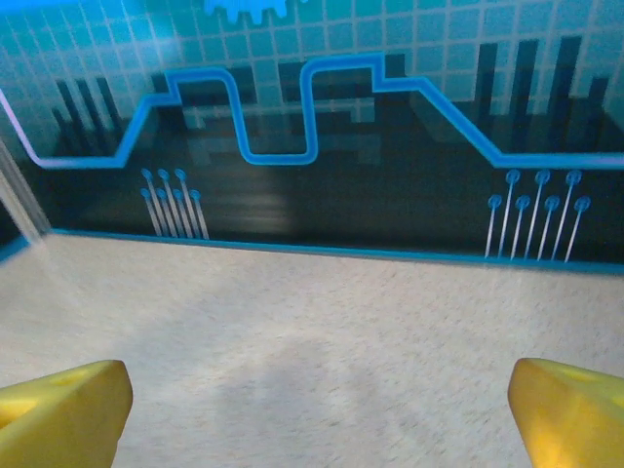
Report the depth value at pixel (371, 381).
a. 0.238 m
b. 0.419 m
b

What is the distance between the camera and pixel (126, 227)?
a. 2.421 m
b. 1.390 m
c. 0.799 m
c

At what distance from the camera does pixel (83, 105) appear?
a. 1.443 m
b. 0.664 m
b

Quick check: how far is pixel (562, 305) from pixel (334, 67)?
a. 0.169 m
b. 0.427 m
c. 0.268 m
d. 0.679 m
b

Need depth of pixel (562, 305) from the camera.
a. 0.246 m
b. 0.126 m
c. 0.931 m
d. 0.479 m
d

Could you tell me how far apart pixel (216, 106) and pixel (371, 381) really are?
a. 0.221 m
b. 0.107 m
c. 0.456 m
c

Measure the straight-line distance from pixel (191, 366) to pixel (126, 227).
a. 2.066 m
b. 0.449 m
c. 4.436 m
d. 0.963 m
b

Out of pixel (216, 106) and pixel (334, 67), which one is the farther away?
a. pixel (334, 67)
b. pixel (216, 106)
b

